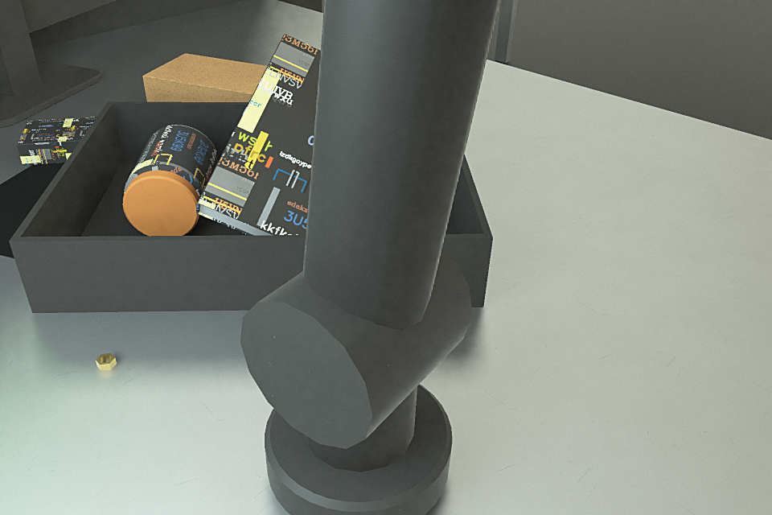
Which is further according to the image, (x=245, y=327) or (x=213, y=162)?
(x=213, y=162)

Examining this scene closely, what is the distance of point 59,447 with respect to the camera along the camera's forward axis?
0.493 meters

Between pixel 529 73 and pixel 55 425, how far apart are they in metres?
0.915

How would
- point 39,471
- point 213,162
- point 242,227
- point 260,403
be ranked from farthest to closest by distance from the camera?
point 213,162
point 242,227
point 260,403
point 39,471

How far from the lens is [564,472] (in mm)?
487

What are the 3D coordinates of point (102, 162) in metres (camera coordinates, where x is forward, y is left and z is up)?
(0.777, 0.315, 0.105)

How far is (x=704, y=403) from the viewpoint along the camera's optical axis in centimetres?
54.6

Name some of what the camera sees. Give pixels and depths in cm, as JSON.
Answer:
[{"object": "jar", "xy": [169, 181], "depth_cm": 66.5}, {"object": "box", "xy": [51, 139], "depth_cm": 83.7}]

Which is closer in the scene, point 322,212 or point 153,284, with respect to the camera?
point 322,212

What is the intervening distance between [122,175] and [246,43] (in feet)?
1.691

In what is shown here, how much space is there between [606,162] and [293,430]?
1.963 feet

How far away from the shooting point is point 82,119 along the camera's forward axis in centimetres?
88.8

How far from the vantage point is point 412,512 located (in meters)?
0.438

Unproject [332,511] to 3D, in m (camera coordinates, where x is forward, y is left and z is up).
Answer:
(0.423, 0.032, -0.153)

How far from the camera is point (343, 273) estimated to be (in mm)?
351

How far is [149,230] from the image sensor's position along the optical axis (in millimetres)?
695

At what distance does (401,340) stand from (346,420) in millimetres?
53

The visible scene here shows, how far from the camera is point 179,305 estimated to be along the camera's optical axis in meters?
0.617
